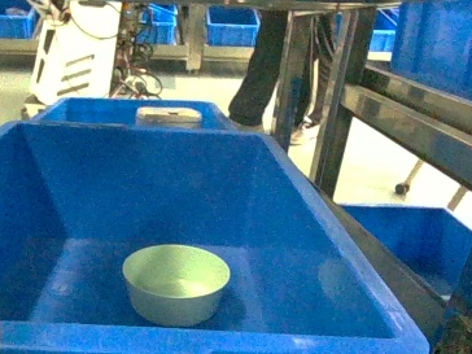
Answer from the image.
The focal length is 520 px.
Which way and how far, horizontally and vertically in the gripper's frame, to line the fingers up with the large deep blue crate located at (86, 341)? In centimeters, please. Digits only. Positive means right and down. (-5.3, 11.2)
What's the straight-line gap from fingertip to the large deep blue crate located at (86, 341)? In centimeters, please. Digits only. 16.4
